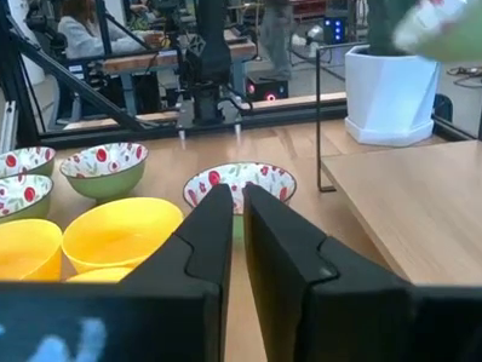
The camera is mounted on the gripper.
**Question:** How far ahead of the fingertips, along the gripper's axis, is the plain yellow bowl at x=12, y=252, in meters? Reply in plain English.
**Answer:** To be level with the plain yellow bowl at x=12, y=252, the gripper must still advance 0.277 meters.

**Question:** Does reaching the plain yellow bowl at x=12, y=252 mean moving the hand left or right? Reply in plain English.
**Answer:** In this image, the plain yellow bowl at x=12, y=252 sits on the gripper's left.

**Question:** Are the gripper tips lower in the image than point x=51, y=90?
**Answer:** Yes.

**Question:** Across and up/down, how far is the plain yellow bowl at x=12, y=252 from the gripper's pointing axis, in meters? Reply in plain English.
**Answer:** To line the gripper up with the plain yellow bowl at x=12, y=252 in its own frame, it should move 0.225 meters left and 0.218 meters down.

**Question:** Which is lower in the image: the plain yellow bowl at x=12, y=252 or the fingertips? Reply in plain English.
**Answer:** The plain yellow bowl at x=12, y=252 is lower in the image.

